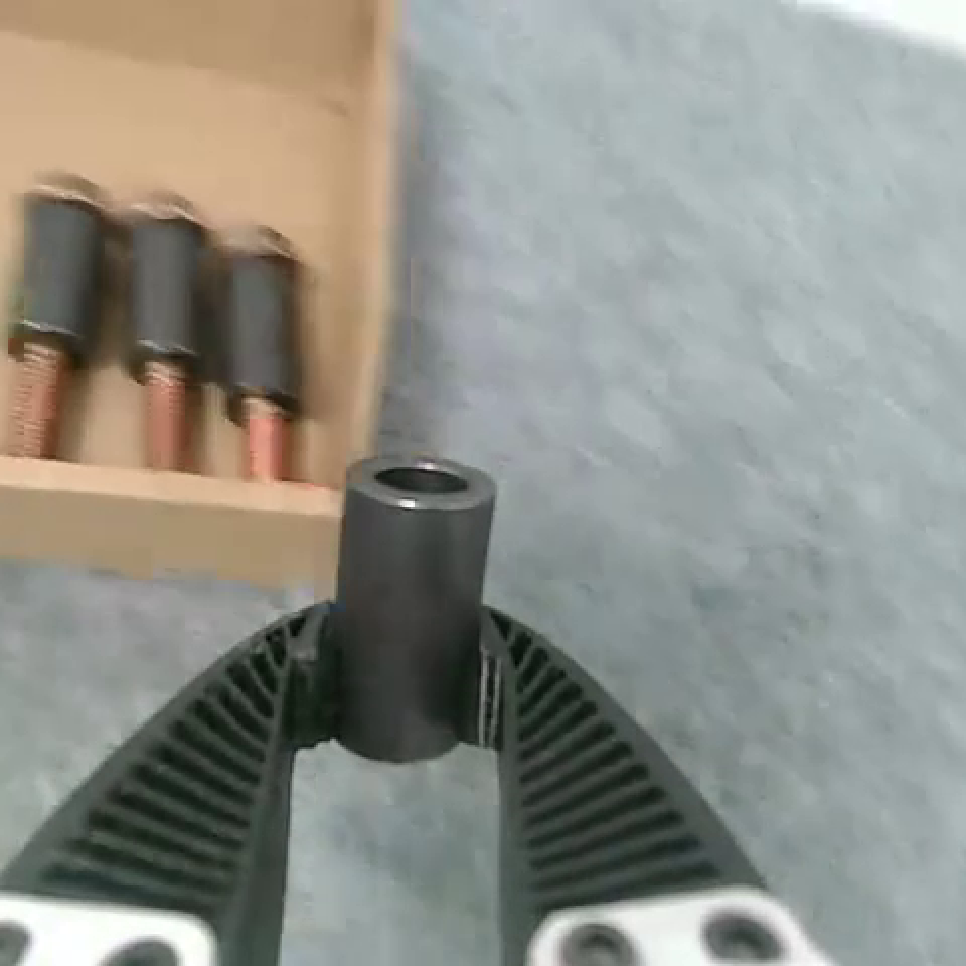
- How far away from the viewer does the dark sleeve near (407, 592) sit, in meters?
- 0.111 m, roughly.
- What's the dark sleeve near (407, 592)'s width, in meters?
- Close to 0.019 m.
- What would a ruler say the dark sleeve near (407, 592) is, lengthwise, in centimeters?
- 4.0 cm, roughly.
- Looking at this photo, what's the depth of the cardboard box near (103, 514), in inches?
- About 6.6 in from the camera.
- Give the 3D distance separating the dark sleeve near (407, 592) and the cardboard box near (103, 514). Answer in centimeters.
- It's about 8.1 cm.
